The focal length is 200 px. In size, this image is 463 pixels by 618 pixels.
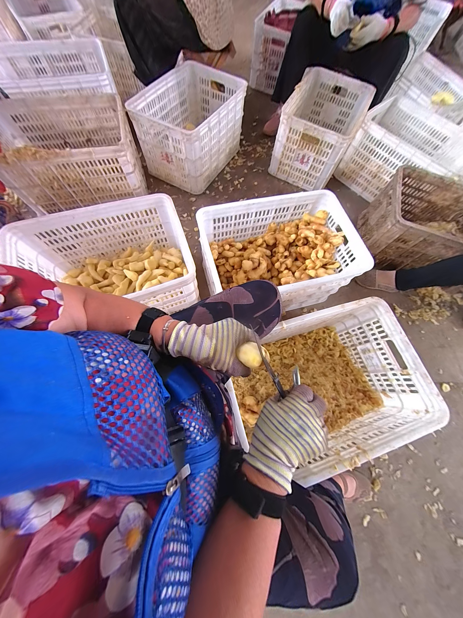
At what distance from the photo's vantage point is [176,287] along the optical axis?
22.95 inches

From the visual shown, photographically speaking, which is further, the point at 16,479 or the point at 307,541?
the point at 307,541

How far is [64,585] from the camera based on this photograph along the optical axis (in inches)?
4.54

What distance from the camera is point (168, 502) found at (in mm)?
158

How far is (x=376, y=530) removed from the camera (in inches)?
24.44

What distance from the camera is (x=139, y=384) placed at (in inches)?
7.71

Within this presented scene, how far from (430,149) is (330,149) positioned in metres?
0.626

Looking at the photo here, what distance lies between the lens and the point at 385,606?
1.865ft

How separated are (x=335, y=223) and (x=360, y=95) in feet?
3.067

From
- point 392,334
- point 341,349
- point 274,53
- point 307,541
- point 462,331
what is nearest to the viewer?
point 307,541

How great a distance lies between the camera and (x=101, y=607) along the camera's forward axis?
11.3 centimetres

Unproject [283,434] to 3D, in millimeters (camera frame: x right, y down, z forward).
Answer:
(68, 164, 257)

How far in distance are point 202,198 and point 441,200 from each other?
43.95 inches

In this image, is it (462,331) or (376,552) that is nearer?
(376,552)

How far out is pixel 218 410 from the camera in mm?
324

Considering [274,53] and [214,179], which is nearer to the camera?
[214,179]

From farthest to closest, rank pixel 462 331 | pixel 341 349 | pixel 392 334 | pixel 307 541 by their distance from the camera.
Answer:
pixel 462 331, pixel 341 349, pixel 392 334, pixel 307 541

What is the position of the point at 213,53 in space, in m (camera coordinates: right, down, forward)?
(-0.097, -1.393, 1.073)

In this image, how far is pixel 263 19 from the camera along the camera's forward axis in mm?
1217

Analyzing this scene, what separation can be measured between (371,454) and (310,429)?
13.45 inches

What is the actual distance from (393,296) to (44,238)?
1.410m

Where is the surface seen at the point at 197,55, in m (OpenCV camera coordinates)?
(-0.187, -1.381, 1.071)

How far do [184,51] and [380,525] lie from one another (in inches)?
86.13
